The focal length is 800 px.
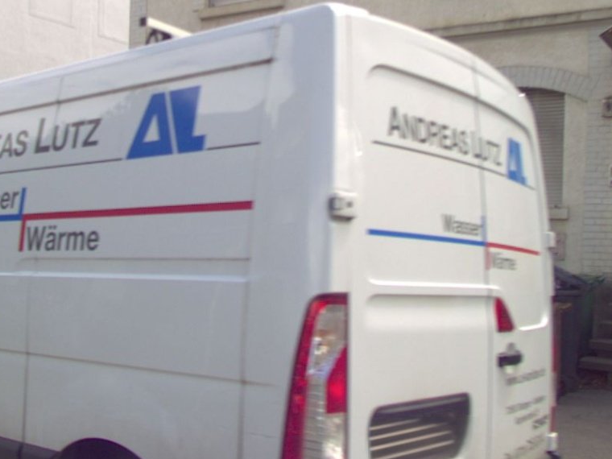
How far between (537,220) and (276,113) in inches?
33.6

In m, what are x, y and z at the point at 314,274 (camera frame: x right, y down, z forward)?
(0.02, 0.13, 2.29)

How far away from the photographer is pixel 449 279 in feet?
6.81

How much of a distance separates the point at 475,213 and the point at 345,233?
370 millimetres

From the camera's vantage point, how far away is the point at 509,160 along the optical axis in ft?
6.81

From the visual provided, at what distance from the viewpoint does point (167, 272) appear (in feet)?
8.44

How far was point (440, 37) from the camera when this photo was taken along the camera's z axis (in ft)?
7.35

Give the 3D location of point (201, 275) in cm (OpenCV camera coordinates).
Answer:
(-33, 14, 248)

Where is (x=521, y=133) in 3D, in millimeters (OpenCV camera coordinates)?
(526, -229, 2058)

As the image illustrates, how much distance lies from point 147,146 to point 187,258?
45cm

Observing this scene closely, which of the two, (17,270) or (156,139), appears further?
(17,270)

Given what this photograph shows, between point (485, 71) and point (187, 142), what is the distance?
1026mm

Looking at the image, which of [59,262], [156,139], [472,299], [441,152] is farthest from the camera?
[59,262]

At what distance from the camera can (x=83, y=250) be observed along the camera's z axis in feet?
9.50

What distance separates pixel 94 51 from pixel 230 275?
1186 mm

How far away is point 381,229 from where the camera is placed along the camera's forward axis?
88.1 inches

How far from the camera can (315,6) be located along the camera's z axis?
251cm

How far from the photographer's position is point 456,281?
2.06m

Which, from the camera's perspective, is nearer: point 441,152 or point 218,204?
point 441,152

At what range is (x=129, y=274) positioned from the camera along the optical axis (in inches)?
104

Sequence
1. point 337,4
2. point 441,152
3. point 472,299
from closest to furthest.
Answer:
point 472,299 → point 441,152 → point 337,4

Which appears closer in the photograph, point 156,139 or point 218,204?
point 218,204

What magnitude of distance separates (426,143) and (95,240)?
4.28ft
